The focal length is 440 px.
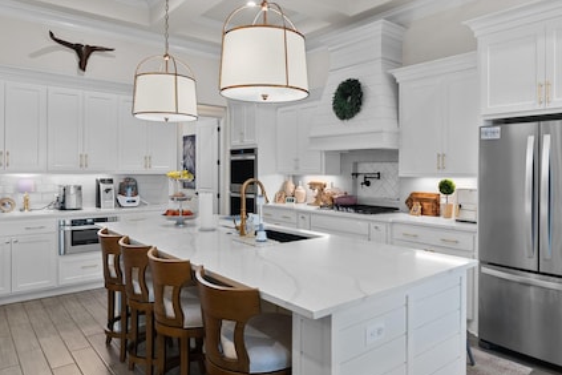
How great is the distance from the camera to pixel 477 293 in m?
3.45

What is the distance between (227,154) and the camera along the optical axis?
270 inches

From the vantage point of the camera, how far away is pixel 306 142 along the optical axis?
578 cm

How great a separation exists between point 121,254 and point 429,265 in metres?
1.87

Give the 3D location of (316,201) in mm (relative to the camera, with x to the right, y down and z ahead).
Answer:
(474, 183, 5721)

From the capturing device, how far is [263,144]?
6.22m

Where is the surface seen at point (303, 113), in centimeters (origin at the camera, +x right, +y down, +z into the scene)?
(31, -97, 585)

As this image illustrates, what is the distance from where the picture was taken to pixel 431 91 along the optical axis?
13.8 ft

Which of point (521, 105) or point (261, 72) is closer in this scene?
point (261, 72)

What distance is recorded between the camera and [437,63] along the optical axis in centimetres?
409

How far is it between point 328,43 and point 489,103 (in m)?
2.45

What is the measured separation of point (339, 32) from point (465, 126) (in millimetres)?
2375

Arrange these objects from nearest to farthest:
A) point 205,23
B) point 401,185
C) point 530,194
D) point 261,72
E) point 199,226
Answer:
point 261,72
point 530,194
point 199,226
point 401,185
point 205,23

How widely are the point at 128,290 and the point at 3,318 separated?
2301 millimetres

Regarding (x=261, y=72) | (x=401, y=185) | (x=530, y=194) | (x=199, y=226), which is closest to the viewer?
(x=261, y=72)

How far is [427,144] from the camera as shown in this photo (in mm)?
4258

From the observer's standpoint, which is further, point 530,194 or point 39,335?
point 39,335

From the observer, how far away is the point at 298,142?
590cm

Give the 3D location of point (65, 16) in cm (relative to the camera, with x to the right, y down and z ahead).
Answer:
(-241, -191, 519)

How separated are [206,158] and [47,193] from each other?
3.08 meters

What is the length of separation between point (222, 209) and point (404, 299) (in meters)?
5.38

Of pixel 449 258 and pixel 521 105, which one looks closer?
pixel 449 258

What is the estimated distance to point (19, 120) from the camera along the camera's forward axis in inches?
197
